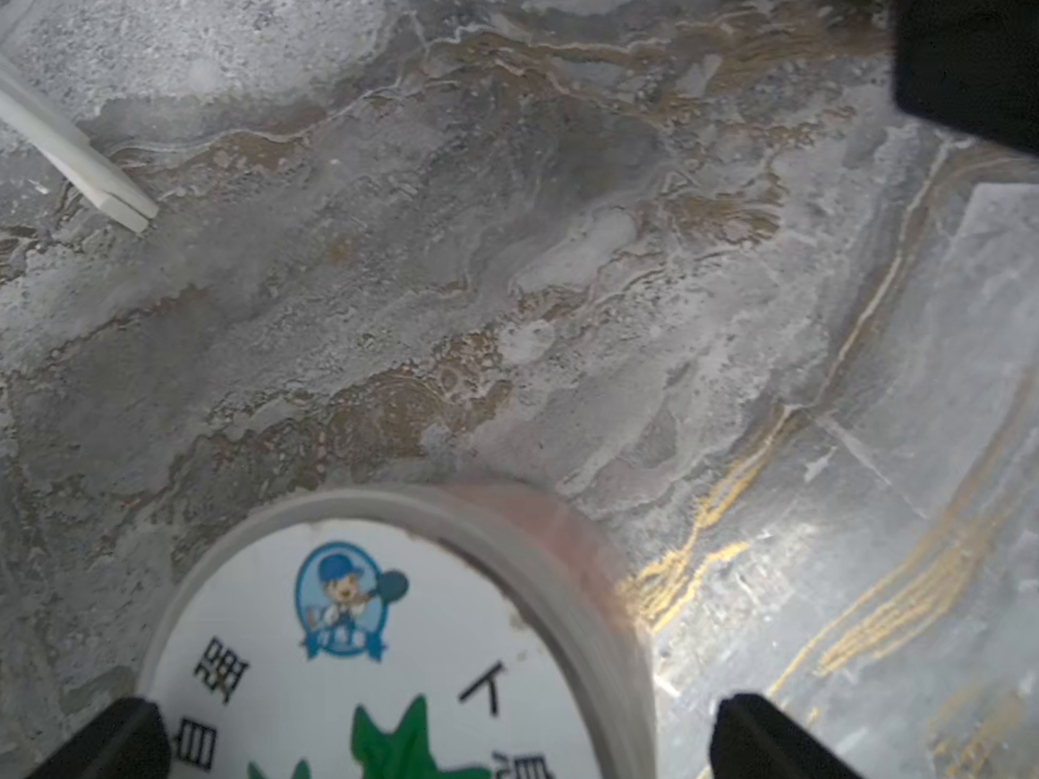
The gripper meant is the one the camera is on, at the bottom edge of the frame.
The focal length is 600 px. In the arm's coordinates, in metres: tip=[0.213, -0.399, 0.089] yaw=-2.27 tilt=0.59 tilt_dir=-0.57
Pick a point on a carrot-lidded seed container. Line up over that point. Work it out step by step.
Carrot-lidded seed container: pixel (396, 675)
Going straight down, the gripper lands at: (441, 734)
Gap right in the image ≈ -0.005 m
Gap up in the image ≈ 0.013 m
Image right, in the arm's axes = (cos(yaw), sin(yaw)) = (cos(-2.27), sin(-2.27)) = (-0.644, -0.765)
Image up, in the arm's axes = (-sin(yaw), cos(yaw)) = (0.765, -0.644)
Move = gap right × image right + gap up × image up = -0.005 × (-0.644, -0.765) + 0.013 × (0.765, -0.644) = (0.013, -0.005) m
Goal = tip + move = (0.213, -0.399) + (0.013, -0.005) = (0.226, -0.404) m
Length of the move = √(0.013² + (-0.005)²) = 0.014 m
Lined up already (within 0.02 m)? 0.014 < 0.02, so yes
